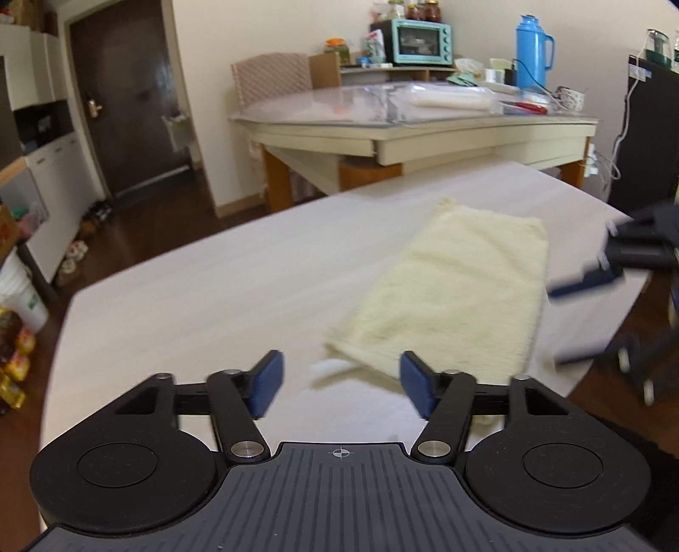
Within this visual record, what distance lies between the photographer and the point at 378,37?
4.613 ft

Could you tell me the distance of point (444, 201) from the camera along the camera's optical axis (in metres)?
0.40

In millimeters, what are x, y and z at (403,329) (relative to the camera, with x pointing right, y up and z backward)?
(50, -39, -241)

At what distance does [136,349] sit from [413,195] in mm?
390

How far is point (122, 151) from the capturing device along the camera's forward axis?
238.6cm

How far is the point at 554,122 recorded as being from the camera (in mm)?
582

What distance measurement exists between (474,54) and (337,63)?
854 millimetres

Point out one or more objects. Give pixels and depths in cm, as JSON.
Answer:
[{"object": "blue thermos", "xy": [533, 51], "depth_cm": 76.9}, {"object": "white table", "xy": [221, 293], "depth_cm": 29.7}, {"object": "pale yellow towel", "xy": [463, 293], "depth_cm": 26.2}, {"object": "dark door", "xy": [123, 106], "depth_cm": 216.2}]

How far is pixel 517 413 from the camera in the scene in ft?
0.21

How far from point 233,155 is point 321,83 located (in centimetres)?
65.6

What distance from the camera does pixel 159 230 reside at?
1.87 m

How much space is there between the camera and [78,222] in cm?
188.1

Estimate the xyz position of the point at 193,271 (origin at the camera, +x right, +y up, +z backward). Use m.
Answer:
(-0.166, 0.009, -0.335)

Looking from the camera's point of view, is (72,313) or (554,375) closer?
(554,375)

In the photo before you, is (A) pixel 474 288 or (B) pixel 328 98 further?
(B) pixel 328 98

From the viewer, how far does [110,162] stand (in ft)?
7.82

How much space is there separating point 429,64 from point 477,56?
304 millimetres
